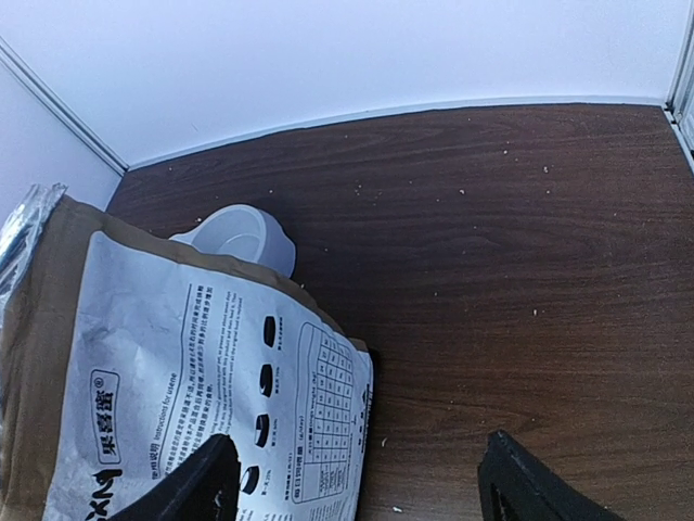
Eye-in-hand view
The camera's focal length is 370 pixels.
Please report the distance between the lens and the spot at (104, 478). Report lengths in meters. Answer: That's 0.11 m.
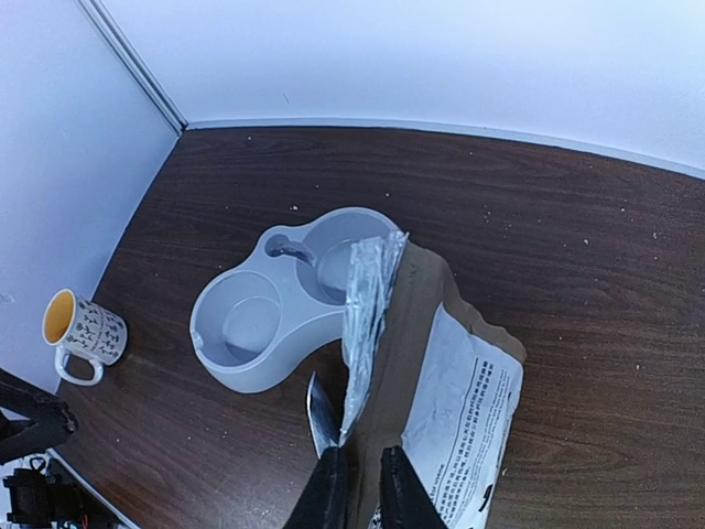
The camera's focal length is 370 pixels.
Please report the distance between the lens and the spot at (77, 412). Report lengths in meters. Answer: That's 0.47 m.
